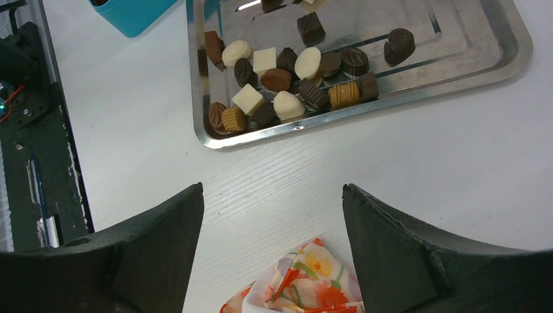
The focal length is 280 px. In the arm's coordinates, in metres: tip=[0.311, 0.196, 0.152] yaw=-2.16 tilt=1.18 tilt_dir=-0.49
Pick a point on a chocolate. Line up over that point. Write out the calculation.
Chocolate: pixel (354, 57)
Going straight down, the gripper lands at: (309, 212)
Offset right in the image ≈ 0.056 m
Offset up in the image ≈ 0.159 m
Image right, in the arm's axes = (cos(yaw), sin(yaw)) = (cos(-2.16), sin(-2.16)) = (-0.556, -0.831)
Image up, in the arm's axes = (-sin(yaw), cos(yaw)) = (0.831, -0.556)
Move = offset right × image right + offset up × image up = 0.056 × (-0.556, -0.831) + 0.159 × (0.831, -0.556) = (0.101, -0.135) m
New position = tip + move = (0.311, 0.196) + (0.101, -0.135) = (0.412, 0.061) m
Length of the move = √(0.101² + (-0.135)²) = 0.169 m
Already lined up (within 0.02 m)? 0.169 ≥ 0.02, so no
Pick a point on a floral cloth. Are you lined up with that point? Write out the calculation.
Floral cloth: pixel (310, 286)
Going straight down, the gripper lands at: (309, 212)
Offset right in the image ≈ 0.000 m
Offset up in the image ≈ -0.068 m
Image right, in the arm's axes = (cos(yaw), sin(yaw)) = (cos(-2.16), sin(-2.16)) = (-0.556, -0.831)
Image up, in the arm's axes = (-sin(yaw), cos(yaw)) = (0.831, -0.556)
Move = offset right × image right + offset up × image up = 0.000 × (-0.556, -0.831) + (-0.068) × (0.831, -0.556) = (-0.057, 0.038) m
New position = tip + move = (0.311, 0.196) + (-0.057, 0.038) = (0.254, 0.234) m
Length of the move = √((-0.057)² + 0.038²) = 0.069 m
Lined up (within 0.02 m)? 0.069 ≥ 0.02, so no
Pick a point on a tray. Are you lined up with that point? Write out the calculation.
Tray: pixel (473, 40)
Going straight down, the gripper lands at: (309, 212)
Offset right in the image ≈ 0.173 m
Offset up in the image ≈ 0.165 m
Image right, in the arm's axes = (cos(yaw), sin(yaw)) = (cos(-2.16), sin(-2.16)) = (-0.556, -0.831)
Image up, in the arm's axes = (-sin(yaw), cos(yaw)) = (0.831, -0.556)
Move = offset right × image right + offset up × image up = 0.173 × (-0.556, -0.831) + 0.165 × (0.831, -0.556) = (0.041, -0.236) m
New position = tip + move = (0.311, 0.196) + (0.041, -0.236) = (0.352, -0.040) m
Length of the move = √(0.041² + (-0.236)²) = 0.240 m
Lined up (within 0.02 m)? 0.240 ≥ 0.02, so no
